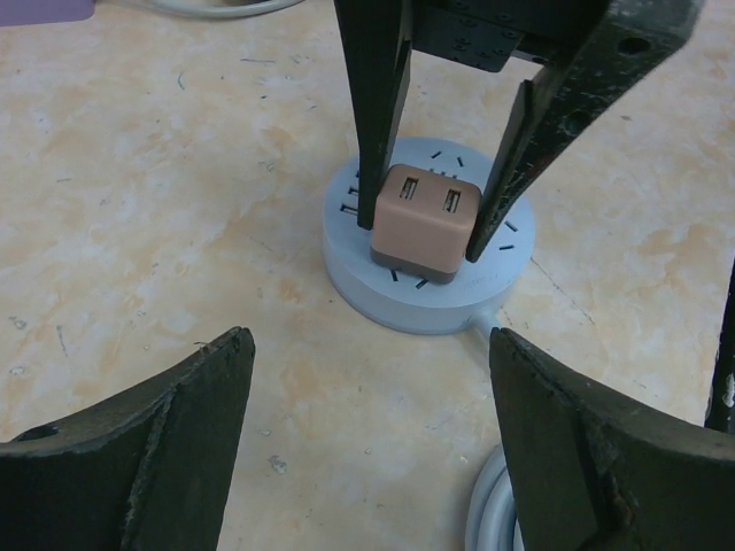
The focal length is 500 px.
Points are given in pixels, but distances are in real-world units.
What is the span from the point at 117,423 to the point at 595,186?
30.5cm

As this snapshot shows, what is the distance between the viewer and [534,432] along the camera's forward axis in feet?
0.36

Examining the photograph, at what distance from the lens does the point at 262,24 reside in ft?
1.23

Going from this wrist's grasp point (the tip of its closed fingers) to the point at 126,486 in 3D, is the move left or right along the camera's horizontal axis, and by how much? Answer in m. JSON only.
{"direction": "left", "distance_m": 0.036}

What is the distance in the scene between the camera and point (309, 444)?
21.9 cm

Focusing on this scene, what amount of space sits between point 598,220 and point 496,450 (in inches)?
6.29

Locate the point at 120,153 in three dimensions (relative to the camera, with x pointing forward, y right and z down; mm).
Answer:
(300, -150, -74)

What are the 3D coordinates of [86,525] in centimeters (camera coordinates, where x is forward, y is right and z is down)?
(6.2, -3.6, 3.2)

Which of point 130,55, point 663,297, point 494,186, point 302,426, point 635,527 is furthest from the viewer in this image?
point 130,55

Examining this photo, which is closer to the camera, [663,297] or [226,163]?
[663,297]

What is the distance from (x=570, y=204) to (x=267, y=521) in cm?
23.9

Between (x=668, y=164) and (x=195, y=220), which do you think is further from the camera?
(x=668, y=164)

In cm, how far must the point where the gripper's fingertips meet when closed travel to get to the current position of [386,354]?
9.6

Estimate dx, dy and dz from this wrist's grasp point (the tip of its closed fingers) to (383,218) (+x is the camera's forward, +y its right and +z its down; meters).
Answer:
(0.054, 0.006, -0.043)

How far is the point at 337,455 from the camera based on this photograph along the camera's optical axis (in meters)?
0.22

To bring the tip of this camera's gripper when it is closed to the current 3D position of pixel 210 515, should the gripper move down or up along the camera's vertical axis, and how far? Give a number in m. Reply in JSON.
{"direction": "down", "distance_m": 0.035}

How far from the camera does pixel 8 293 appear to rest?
0.25 metres

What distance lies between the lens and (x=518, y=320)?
0.841 ft

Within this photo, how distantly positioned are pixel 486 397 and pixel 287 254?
4.96 inches

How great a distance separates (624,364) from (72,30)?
1.392 ft

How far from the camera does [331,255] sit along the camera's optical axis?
0.785 feet

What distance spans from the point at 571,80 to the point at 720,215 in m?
0.23

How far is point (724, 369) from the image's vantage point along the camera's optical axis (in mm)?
249

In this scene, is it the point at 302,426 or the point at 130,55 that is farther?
the point at 130,55

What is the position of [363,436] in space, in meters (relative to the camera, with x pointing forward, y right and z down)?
(0.222, -0.002, 0.072)

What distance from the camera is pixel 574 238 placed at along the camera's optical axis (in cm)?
28.7

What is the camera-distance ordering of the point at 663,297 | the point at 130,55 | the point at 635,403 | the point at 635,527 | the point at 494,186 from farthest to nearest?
the point at 130,55 > the point at 663,297 > the point at 494,186 > the point at 635,403 > the point at 635,527
